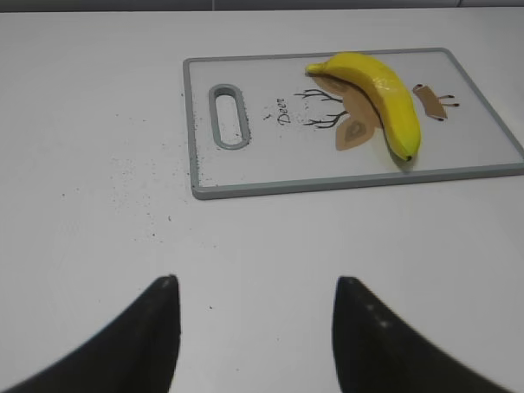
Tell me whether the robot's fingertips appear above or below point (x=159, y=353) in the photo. Above.
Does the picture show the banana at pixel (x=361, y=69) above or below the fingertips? Above.
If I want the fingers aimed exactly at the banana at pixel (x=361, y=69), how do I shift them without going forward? 12.6cm right, 3.6cm up.
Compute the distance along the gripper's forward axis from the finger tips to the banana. 41.3cm.
